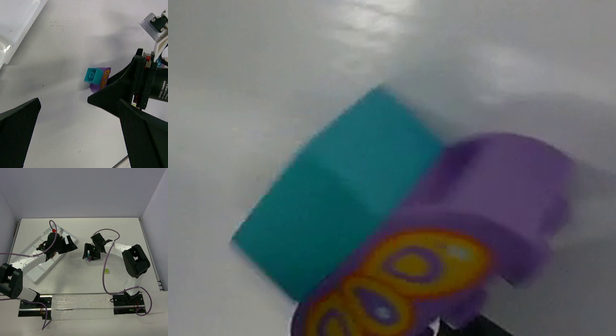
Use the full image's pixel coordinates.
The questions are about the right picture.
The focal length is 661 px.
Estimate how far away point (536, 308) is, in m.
0.14
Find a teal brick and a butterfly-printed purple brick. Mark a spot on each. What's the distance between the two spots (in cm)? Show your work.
Teal brick: pixel (336, 192), depth ~ 11.7 cm
Butterfly-printed purple brick: pixel (487, 192), depth ~ 11.0 cm
Offset across the image ~ 2.5 cm
Depth offset = 11.7 - 11.0 = 0.7 cm
Distance = sqrt(offset across the image**2 + depth offset**2) = sqrt(2.5**2 + 0.7**2) = 2.6 cm
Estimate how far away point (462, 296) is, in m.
0.11
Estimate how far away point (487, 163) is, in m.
0.12
